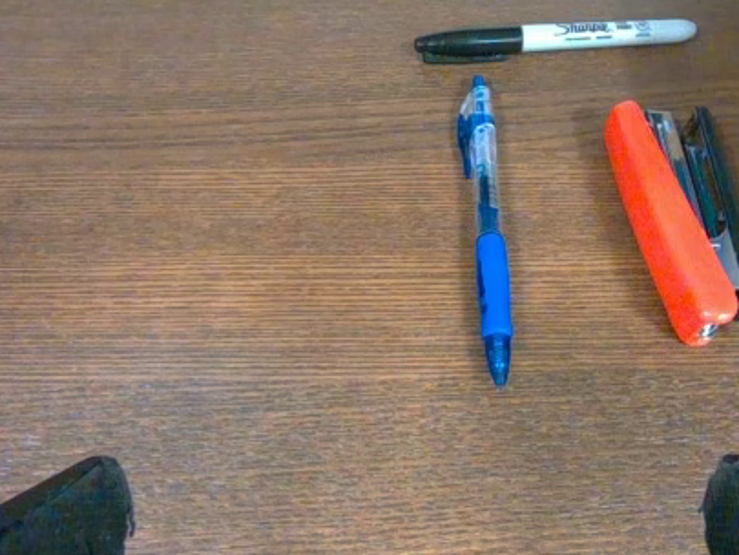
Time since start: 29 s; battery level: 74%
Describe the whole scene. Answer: A brown wood-grain surface holds a blue pen, a Sharpie marker with a black cap, and a red-orange stapler at the right. Dark gripper fingers show at the two lower corners.
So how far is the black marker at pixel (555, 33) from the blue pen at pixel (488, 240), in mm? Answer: 123 mm
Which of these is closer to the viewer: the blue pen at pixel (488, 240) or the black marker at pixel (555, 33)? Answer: the blue pen
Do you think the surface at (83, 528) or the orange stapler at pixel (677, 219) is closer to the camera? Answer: the surface at (83, 528)
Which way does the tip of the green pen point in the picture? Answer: The pen is blue, not green, and its tip points toward the bottom of the picture.
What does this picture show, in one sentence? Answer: It shows a few stationery items, including a pen, a marker and a stapler, lying on a brown wood-grain surface.
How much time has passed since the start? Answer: 29 seconds have passed since the start.
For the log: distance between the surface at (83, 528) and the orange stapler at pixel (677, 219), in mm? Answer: 199 mm
